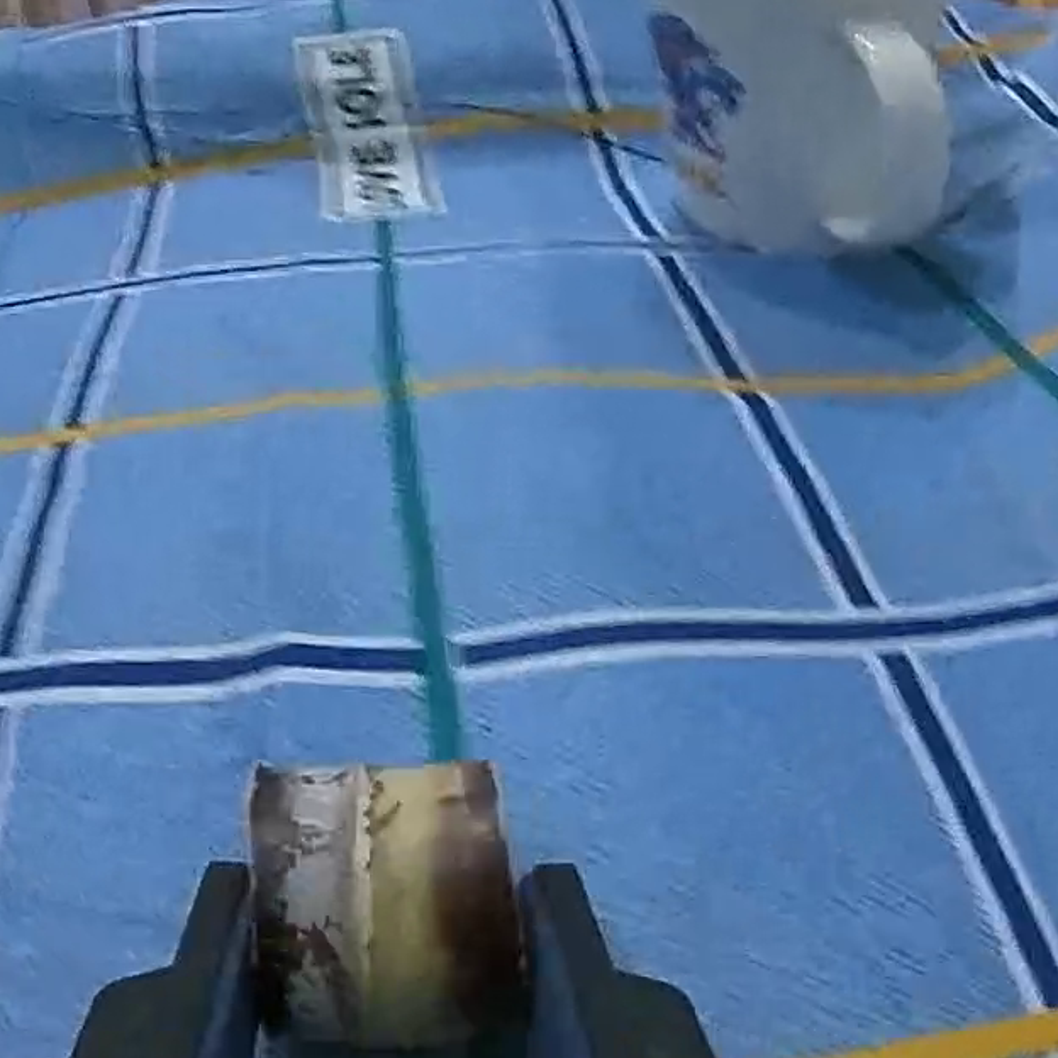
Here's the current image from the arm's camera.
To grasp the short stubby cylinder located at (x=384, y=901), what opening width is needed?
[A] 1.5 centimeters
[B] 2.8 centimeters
B
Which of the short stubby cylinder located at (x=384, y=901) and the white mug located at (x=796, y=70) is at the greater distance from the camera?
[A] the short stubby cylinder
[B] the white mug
B
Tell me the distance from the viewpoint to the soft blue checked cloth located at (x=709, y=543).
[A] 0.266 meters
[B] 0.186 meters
B
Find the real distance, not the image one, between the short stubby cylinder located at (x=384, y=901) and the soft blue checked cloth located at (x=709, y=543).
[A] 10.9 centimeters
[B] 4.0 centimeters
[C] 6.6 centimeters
A
